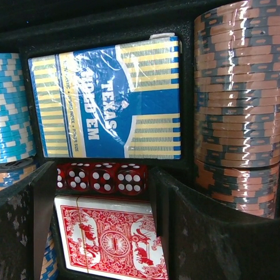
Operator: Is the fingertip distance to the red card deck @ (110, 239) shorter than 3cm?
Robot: no
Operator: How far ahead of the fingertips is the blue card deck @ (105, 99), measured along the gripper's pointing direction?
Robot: 2.2cm
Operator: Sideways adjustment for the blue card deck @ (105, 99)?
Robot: 0.2cm right
